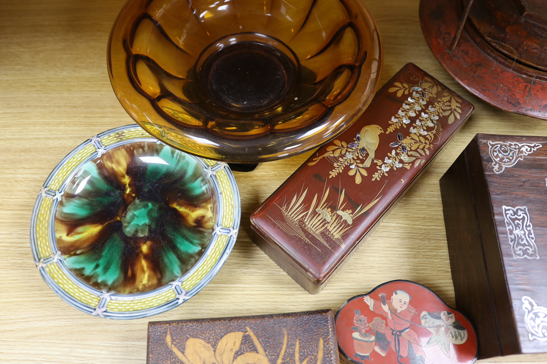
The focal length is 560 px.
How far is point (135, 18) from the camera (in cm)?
57.4
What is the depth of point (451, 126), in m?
0.629
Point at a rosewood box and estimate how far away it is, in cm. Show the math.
Location: (357, 178)
Edge pixels: (277, 263), (444, 86)
Size in the image = sqrt((444 - 277)^2 + (263 - 86)^2) = 243 px
True size ≈ 26.0 cm
Distance = focal length * true size / size in the image = 560 * 26.0 / 243 = 59.9 cm
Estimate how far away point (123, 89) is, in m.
0.528
